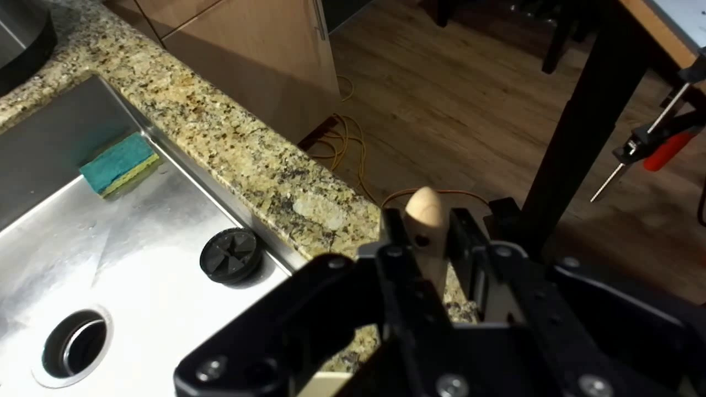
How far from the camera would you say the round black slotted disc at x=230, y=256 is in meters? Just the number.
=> 0.567
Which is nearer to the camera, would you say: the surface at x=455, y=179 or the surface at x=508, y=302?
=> surface at x=508, y=302
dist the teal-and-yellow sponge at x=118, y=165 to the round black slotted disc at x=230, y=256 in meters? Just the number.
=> 0.290
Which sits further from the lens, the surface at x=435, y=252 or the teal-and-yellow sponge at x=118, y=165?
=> teal-and-yellow sponge at x=118, y=165
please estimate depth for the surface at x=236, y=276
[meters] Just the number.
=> 0.552
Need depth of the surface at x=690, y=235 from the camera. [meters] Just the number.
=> 1.235
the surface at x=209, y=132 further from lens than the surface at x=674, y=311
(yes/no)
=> Yes
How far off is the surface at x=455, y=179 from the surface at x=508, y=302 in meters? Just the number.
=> 1.376
